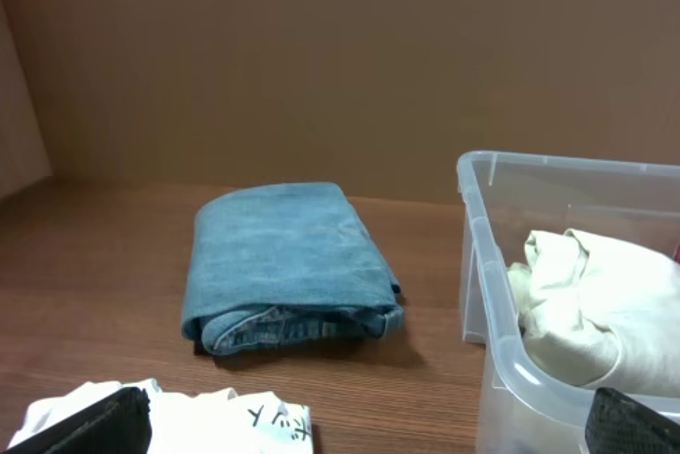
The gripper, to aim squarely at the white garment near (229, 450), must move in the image down.
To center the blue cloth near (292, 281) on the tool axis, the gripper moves 2.5 inches to the left and 4.1 inches down.
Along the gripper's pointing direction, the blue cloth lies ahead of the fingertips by 9.3 inches.
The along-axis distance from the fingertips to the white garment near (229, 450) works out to 3.9 inches.
